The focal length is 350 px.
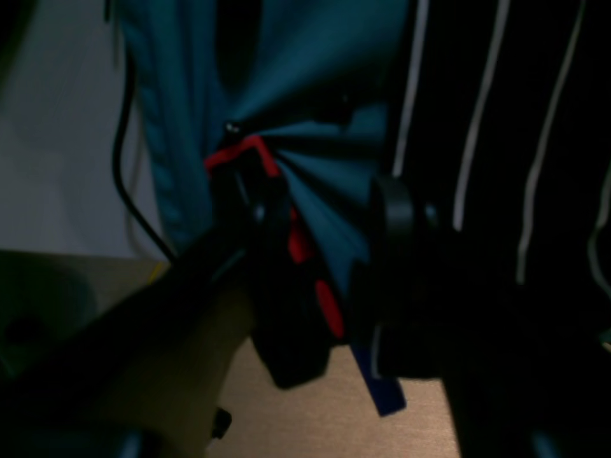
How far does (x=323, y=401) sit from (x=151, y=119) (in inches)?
39.49

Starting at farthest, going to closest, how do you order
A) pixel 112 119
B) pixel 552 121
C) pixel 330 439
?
pixel 330 439, pixel 112 119, pixel 552 121

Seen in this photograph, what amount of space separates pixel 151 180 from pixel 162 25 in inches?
2.40

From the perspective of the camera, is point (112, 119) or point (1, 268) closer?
point (112, 119)

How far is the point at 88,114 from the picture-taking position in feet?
0.518

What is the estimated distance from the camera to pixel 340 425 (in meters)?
0.986

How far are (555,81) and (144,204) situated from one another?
172mm

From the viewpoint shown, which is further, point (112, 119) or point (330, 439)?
point (330, 439)

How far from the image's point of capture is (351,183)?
14.1 centimetres

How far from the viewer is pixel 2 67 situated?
162 mm

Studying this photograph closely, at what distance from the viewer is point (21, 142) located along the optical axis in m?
0.167

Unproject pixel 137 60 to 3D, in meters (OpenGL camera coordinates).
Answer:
(-0.061, 0.062, -0.133)

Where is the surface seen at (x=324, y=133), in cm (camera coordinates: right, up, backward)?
(0.8, 3.8, -13.9)

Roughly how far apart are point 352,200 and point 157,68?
3.42 inches

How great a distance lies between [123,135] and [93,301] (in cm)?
98.9

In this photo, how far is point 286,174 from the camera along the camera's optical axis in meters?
0.144

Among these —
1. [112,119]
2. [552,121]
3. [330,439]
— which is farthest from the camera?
[330,439]

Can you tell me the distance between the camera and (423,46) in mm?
119

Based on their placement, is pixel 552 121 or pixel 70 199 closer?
pixel 552 121

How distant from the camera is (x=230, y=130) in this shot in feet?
0.456

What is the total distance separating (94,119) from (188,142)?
0.175 ft

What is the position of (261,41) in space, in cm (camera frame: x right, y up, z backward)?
(-1.6, 7.3, -13.8)

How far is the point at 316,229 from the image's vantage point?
13.6 centimetres
